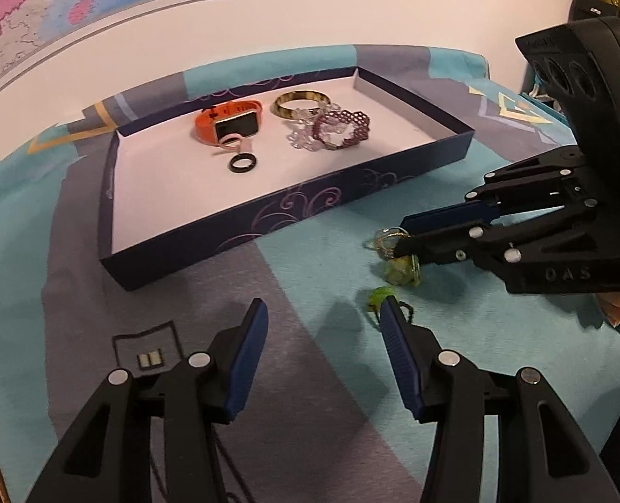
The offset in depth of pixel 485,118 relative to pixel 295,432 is 185 millimetres.
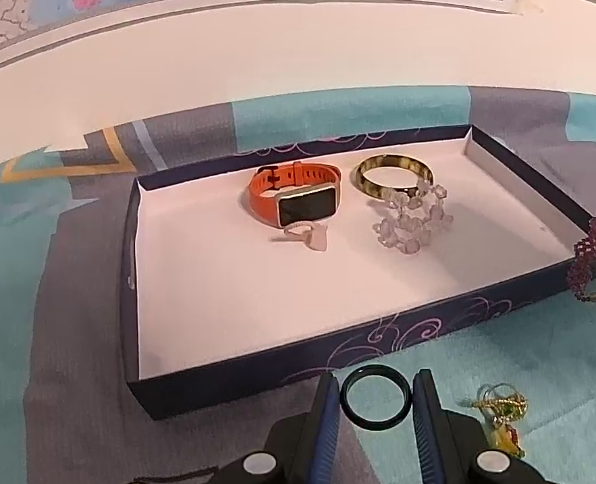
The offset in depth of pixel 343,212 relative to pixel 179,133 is -67 millimetres.
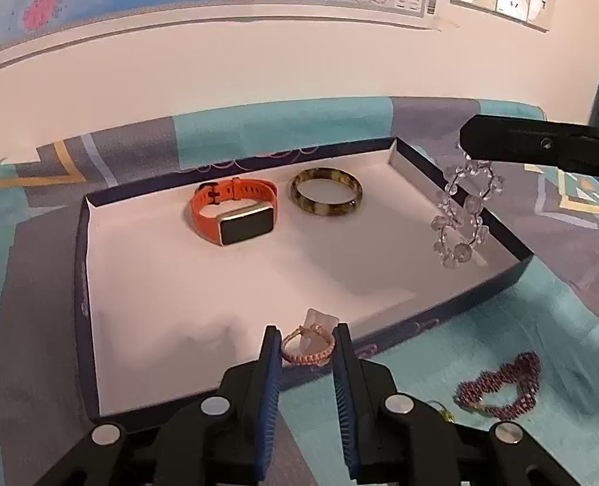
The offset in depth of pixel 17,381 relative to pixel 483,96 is -318 millimetres.
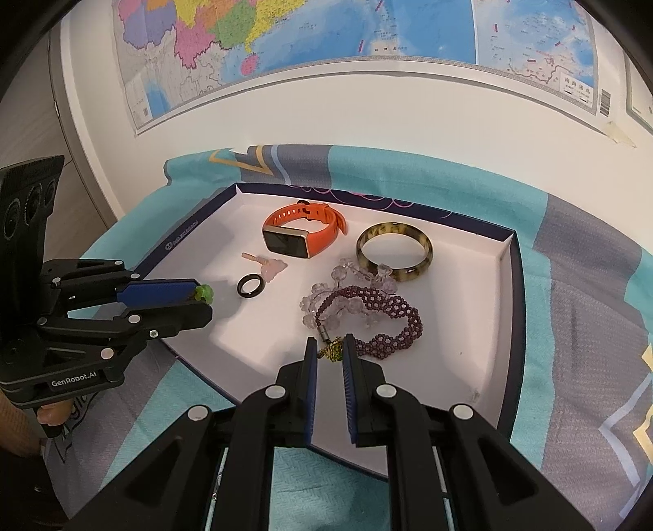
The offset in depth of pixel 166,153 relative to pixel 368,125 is 216 millimetres.
